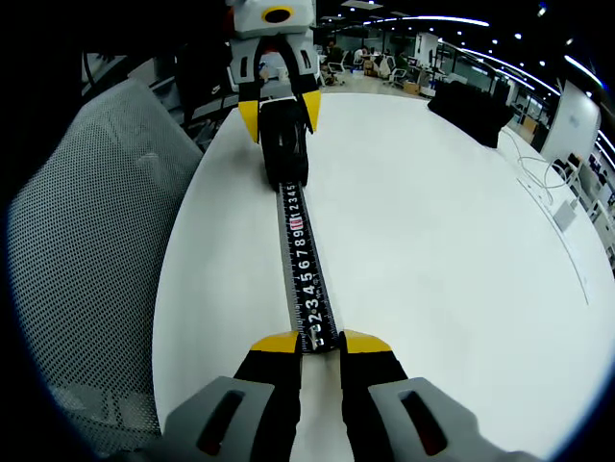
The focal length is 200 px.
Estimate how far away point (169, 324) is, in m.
0.125
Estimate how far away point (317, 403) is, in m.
0.096
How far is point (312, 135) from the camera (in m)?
0.297
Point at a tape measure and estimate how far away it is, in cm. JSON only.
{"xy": [314, 320], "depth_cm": 12.0}
